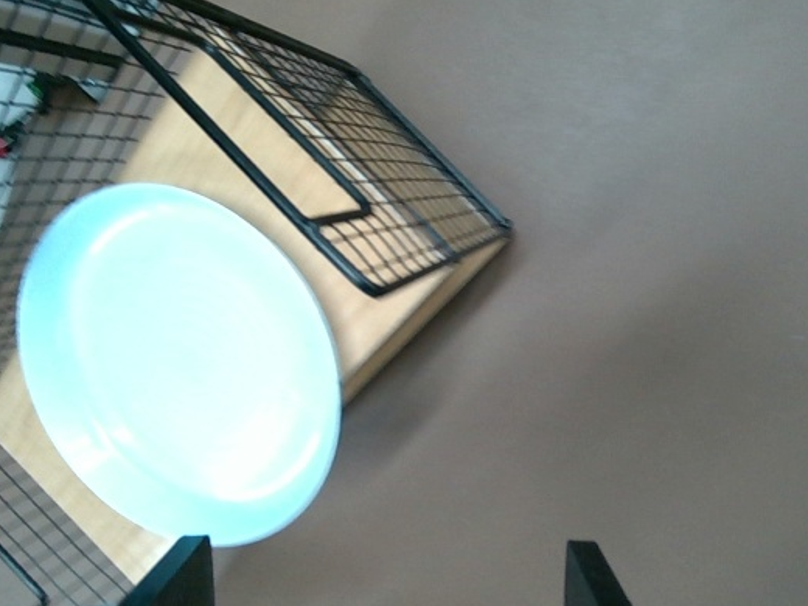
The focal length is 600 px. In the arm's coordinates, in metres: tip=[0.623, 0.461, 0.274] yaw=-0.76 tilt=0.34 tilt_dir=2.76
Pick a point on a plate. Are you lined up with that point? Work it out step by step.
Plate: pixel (179, 359)
Where the gripper would land: (539, 327)
Offset right in the image ≈ -0.167 m
Offset up in the image ≈ 0.010 m (measured parallel to the ground, though from here the point appears below the landing spot)
Image right, in the arm's axes = (cos(yaw), sin(yaw)) = (cos(-0.76), sin(-0.76)) = (0.725, -0.689)
Image up, in the arm's axes = (-sin(yaw), cos(yaw)) = (0.689, 0.725)
Move = offset right * image right + offset up * image up = -0.167 * (0.725, -0.689) + 0.010 * (0.689, 0.725) = (-0.114, 0.122) m
New position = tip + move = (0.623, 0.461) + (-0.114, 0.122) = (0.509, 0.583) m
Distance to move = sqrt((-0.114)^2 + 0.122^2) = 0.167 m
Lined up (within 0.02 m)? 0.167 >= 0.02, so no
